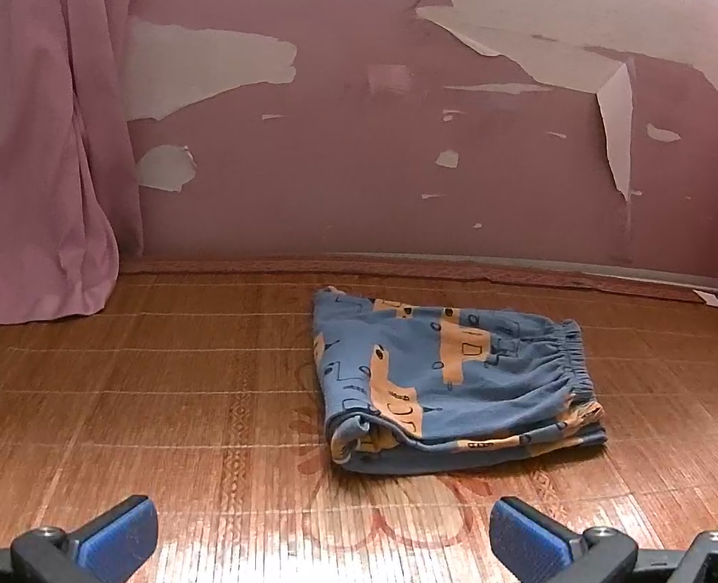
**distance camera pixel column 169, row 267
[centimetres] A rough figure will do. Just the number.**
60

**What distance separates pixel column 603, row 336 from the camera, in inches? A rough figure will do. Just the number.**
21

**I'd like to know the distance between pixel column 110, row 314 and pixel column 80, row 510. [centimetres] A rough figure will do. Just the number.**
27

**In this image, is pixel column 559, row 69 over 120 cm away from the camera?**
no

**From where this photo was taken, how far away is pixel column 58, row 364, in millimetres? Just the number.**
391

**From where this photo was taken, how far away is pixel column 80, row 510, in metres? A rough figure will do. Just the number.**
0.25

